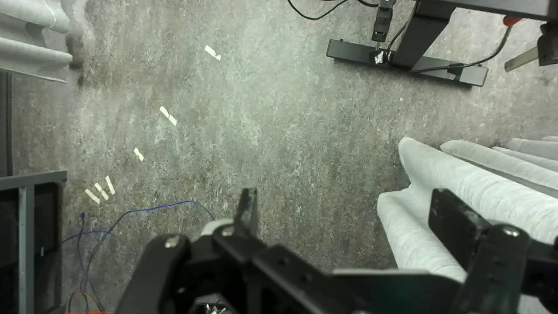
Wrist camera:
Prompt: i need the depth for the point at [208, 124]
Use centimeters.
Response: 156.5 cm

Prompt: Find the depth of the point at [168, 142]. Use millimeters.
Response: 1632 mm

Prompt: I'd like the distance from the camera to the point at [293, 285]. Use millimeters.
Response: 82 mm

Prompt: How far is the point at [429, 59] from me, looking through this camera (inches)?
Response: 49.9 in

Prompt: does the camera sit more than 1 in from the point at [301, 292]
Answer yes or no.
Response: Yes

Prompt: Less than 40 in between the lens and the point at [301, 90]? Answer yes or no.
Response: No

